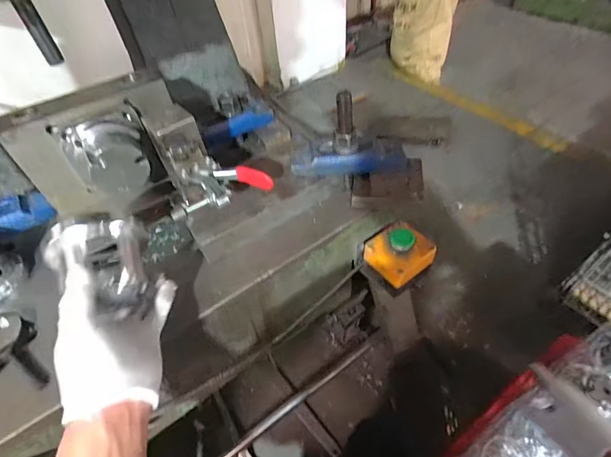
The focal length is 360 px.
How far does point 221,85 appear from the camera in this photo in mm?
696

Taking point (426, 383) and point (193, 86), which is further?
point (426, 383)

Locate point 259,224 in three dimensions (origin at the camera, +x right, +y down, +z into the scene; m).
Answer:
(-0.059, -0.005, 0.465)

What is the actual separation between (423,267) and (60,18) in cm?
189.2

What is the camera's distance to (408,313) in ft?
3.071

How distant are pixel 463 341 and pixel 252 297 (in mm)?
971

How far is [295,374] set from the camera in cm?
114.0

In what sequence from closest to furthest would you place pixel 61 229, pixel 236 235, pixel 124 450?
pixel 124 450
pixel 61 229
pixel 236 235

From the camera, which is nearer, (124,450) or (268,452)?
(124,450)

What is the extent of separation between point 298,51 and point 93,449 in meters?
2.307

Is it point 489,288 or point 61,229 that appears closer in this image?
point 61,229

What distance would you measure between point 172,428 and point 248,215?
92.9 cm

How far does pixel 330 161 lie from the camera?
488mm

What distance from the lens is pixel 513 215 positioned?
5.185 ft

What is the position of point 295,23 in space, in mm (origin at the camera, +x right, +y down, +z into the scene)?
(-60, -1168, 2046)

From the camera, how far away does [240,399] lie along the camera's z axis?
1102 mm

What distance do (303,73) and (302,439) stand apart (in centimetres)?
207.4

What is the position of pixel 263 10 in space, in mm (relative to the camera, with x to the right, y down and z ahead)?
(-232, -1199, 1973)

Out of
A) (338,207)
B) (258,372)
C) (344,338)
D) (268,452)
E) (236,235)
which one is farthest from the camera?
(258,372)

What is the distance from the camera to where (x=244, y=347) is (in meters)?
0.522

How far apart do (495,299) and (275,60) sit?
1.765 meters

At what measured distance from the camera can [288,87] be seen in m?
2.324

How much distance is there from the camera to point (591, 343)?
753 mm
